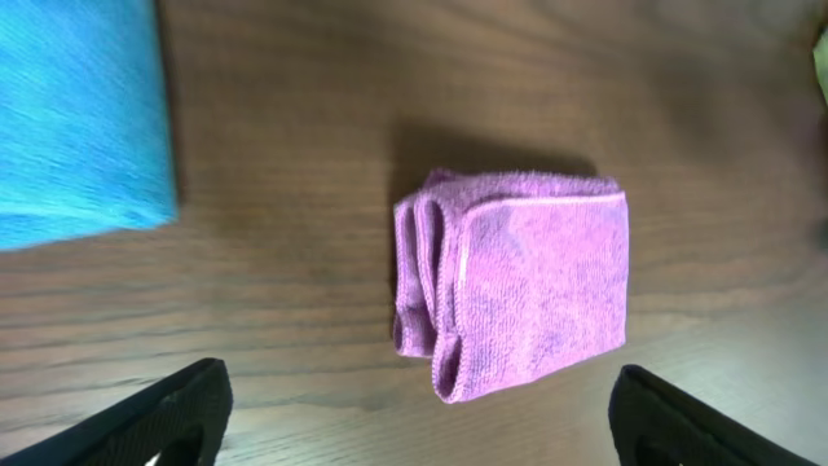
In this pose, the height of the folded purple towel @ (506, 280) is 50 millimetres.
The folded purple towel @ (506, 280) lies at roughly 214 millimetres from the camera.
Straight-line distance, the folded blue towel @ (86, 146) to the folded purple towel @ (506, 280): 189 millimetres.
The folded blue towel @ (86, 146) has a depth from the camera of 158 millimetres.
